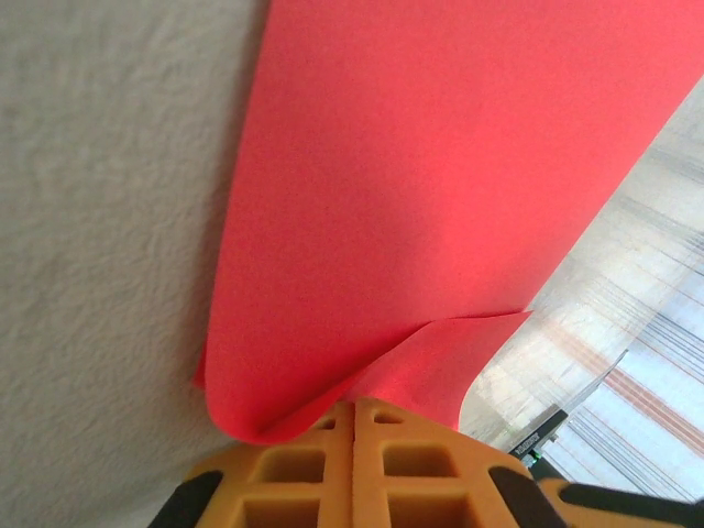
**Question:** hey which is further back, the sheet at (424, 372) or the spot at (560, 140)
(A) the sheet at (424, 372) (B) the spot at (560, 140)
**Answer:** A

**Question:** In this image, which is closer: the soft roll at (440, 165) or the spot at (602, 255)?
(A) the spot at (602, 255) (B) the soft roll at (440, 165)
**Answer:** B

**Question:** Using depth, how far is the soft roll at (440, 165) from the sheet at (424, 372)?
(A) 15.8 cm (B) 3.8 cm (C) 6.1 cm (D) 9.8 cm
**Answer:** C

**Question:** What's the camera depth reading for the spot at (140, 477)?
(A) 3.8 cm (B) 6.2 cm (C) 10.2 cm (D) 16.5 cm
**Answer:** B

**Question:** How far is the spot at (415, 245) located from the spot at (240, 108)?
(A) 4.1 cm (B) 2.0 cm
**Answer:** A

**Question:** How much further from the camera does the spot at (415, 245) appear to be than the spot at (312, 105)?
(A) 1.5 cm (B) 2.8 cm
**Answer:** B

